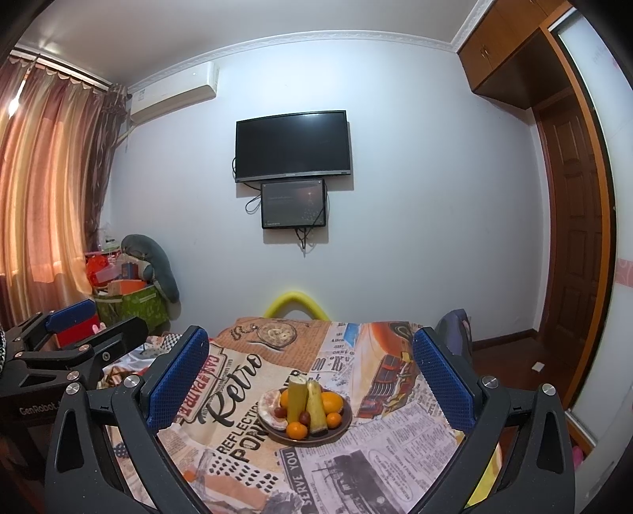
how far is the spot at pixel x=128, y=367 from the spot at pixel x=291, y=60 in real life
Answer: Somewhere around 2.057 metres.
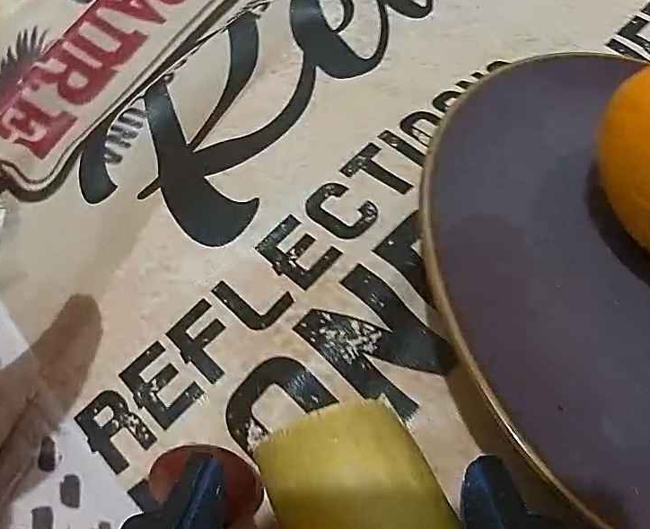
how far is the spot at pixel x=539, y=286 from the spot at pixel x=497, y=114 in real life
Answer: Somewhere around 0.060 metres.
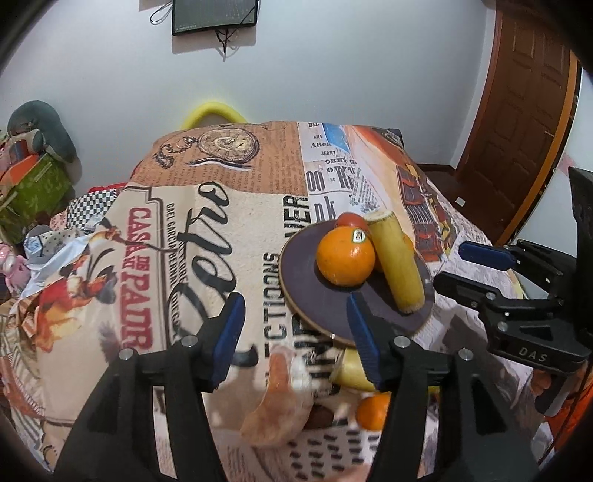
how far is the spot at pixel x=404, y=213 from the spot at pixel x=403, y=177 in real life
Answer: Somewhere around 0.104 metres.
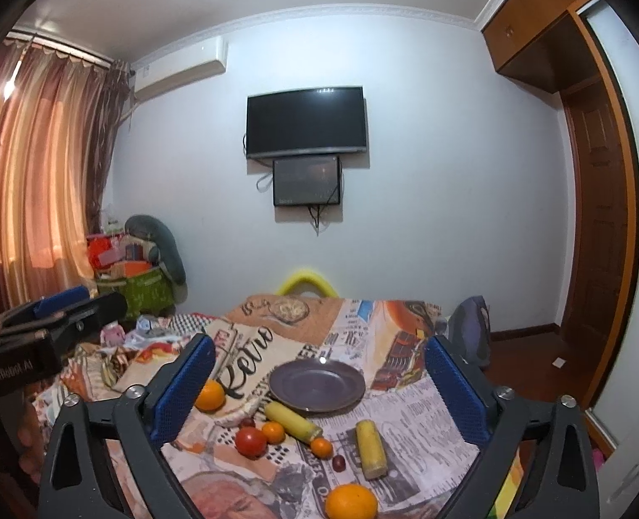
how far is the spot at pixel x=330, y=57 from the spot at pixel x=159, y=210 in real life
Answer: Somewhere around 1.615 metres.
